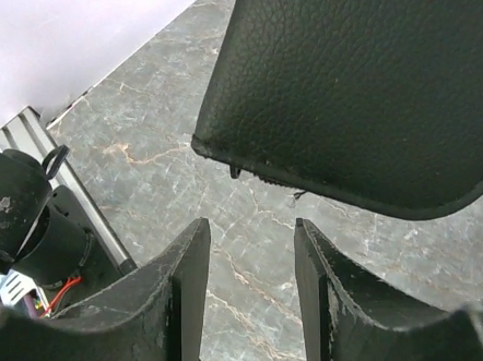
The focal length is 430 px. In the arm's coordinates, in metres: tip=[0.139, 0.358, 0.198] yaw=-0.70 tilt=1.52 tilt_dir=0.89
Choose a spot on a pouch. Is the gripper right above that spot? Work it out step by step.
Pouch: at (402, 51)
Spot straight below the gripper: (252, 230)
Gap right in the image ≈ 0.060 m
Gap up in the image ≈ 0.019 m
Image right, in the arm's axes = (cos(yaw), sin(yaw)) = (cos(-0.70), sin(-0.70)) = (0.765, -0.644)
Image up, in the arm's axes = (-sin(yaw), cos(yaw)) = (0.644, 0.765)
Move = gap right × image right + gap up × image up = 0.060 × (0.765, -0.644) + 0.019 × (0.644, 0.765) = (0.058, -0.024) m
Target = tip + move = (0.139, 0.358) + (0.058, -0.024) = (0.197, 0.334) m
Distance to move = √(0.058² + (-0.024)²) = 0.063 m
Lined up (within 0.02 m)? 0.063 ≥ 0.02, so no
